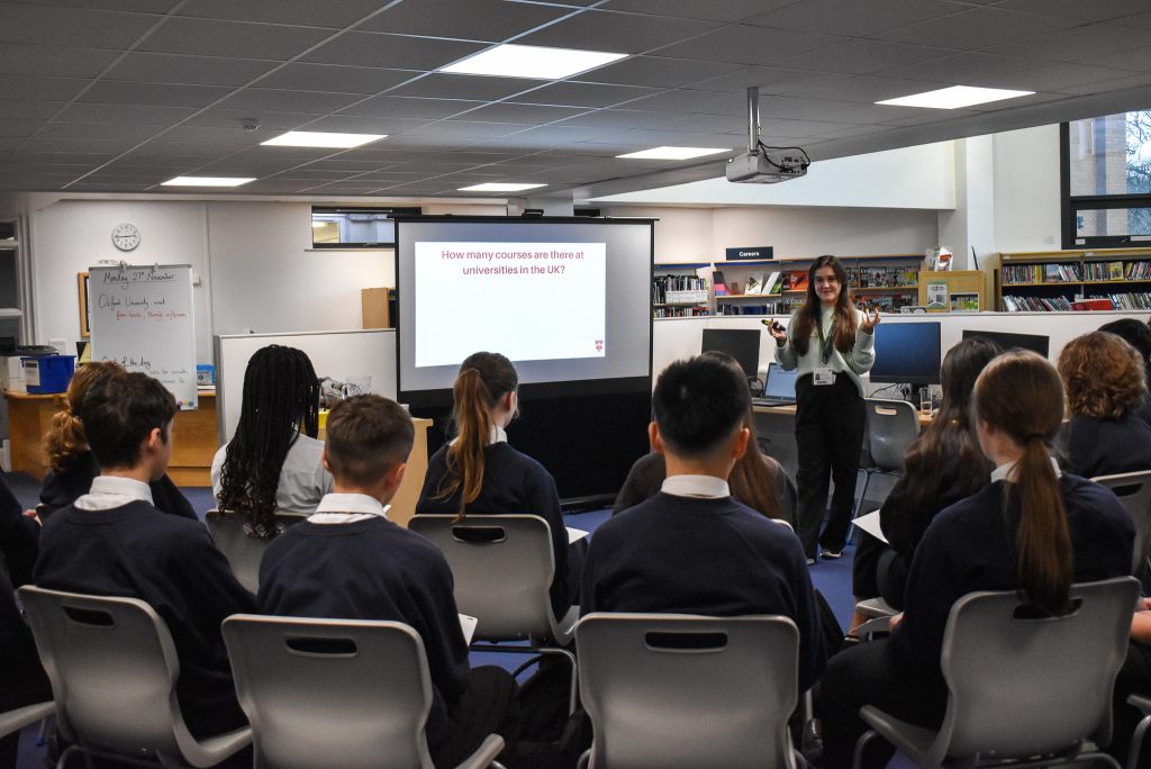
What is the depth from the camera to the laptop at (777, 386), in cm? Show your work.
Edges: (775, 362), (775, 404)
True size parallel to the image plane ≈ 27.8 cm
Apparent size = 404 - 362 = 42 px
Focal length ≈ 1020 px
Depth = focal length × true size / apparent size = 1020 × 27.8 / 42 = 675.1 cm
